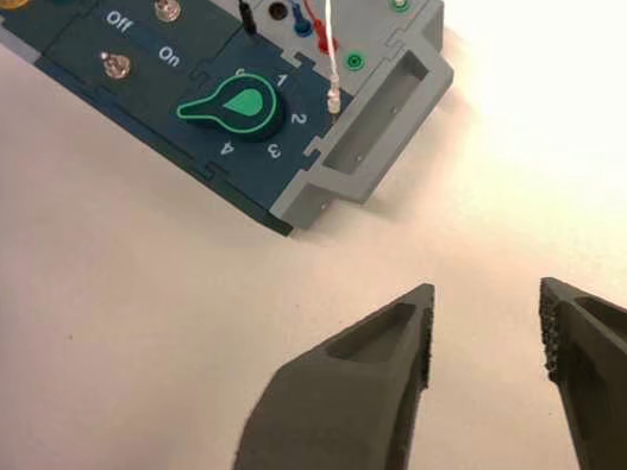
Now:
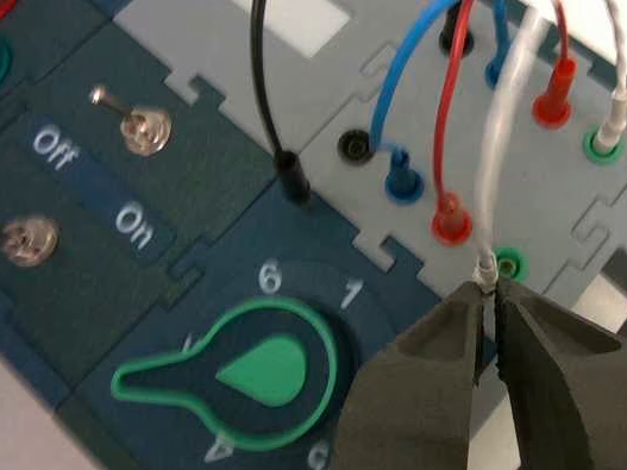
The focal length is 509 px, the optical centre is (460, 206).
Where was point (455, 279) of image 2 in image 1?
[330, 69]
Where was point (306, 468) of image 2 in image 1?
[267, 152]
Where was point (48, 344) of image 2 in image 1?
[136, 112]
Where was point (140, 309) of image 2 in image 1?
[179, 94]
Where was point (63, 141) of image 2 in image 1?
[123, 16]
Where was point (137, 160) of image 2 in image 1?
[164, 24]
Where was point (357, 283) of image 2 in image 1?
[284, 75]
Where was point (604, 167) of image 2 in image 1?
[401, 13]
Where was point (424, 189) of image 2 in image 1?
[312, 28]
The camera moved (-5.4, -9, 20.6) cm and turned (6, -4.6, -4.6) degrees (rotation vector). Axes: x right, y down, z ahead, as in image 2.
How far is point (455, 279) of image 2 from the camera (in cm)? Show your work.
Same point in image 1: (330, 69)
Lens distortion: small
Without the rotation = (330, 69) rotated by (-6, 4.6, 4.6) degrees = (384, 119)
Parallax in y = 119 − 279 = -160 px
Pixels from centre = 119 − 206 = -87 px
Depth = (focal length × move down − pixels from centre × move ahead) ÷ parallax = (509 × (-9) − (-87) × 20.6) ÷ (-160) = (-4581 − (-1792.2)) ÷ (-160) = -2788.8 ÷ (-160) = 17.4 cm
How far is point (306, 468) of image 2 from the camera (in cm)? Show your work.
Same point in image 1: (267, 152)
Lens distortion: small
Without the rotation = (267, 152) rotated by (-6, 4.6, 4.6) degrees = (316, 193)
Parallax in y = 193 − 468 = -275 px
Pixels from centre = 193 − 206 = -13 px
Depth = (focal length × move down − pixels from centre × move ahead) ÷ parallax = (509 × (-9) − (-13) × 20.6) ÷ (-275) = (-4581 − (-267.8)) ÷ (-275) = -4313.2 ÷ (-275) = 15.7 cm
